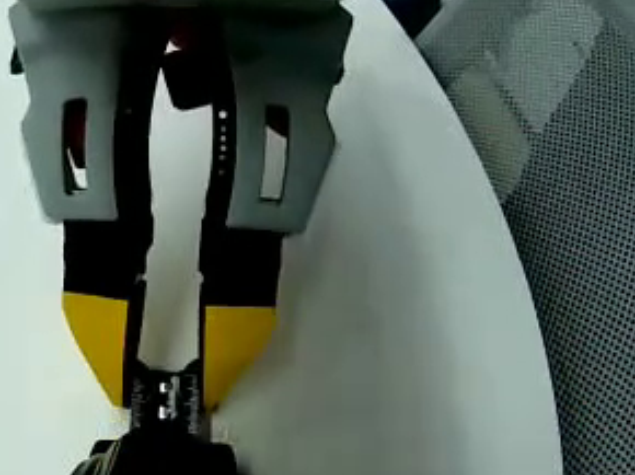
The estimated depth of point [524, 270] from the camera is 10.5 inches.
The blade at pixel [167, 399] has a depth from the camera of 5.9 inches.
Of point [425, 250] and point [42, 193], the one sitting further away is point [425, 250].
